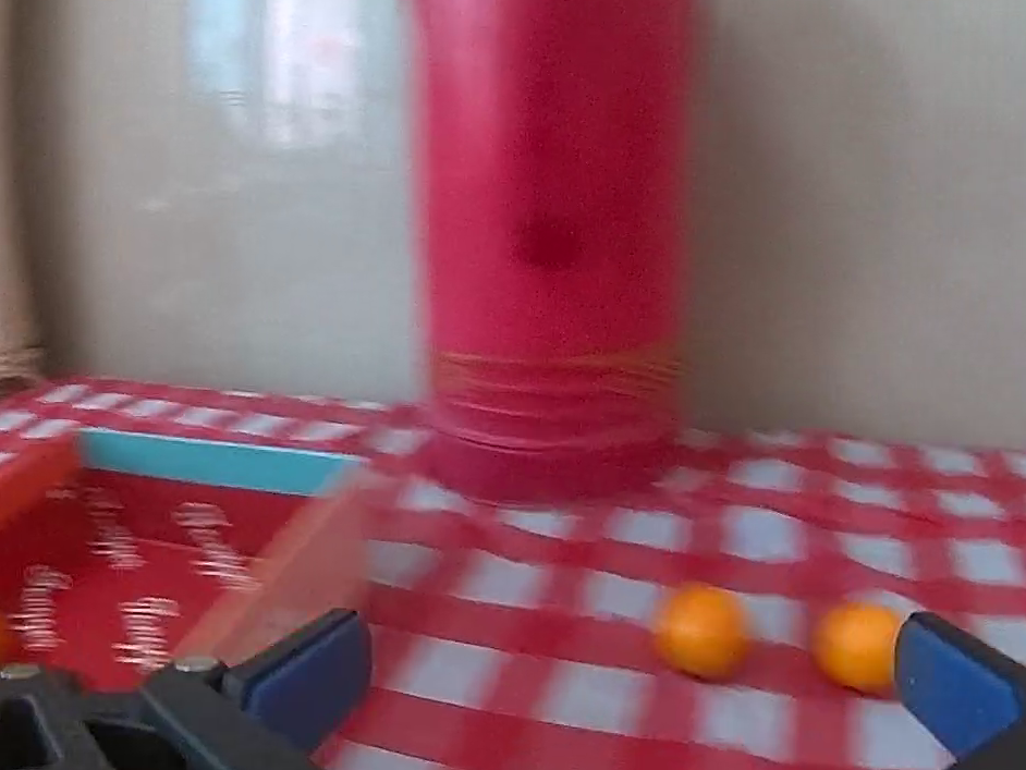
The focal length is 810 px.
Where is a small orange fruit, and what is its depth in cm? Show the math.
Location: (700, 623)
Opposite edges: (657, 615), (749, 646)
Size in the image = sqrt((749 - 657)^2 + (646 - 615)^2) = 97 px
Real size: about 3.4 cm
Depth = focal length * real size / size in the image = 810 * 3.4 / 97 = 28.4 cm
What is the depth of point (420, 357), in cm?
54.7
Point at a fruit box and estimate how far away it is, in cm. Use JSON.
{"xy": [120, 554], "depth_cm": 32.5}
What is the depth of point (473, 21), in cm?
31.8
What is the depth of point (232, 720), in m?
0.074
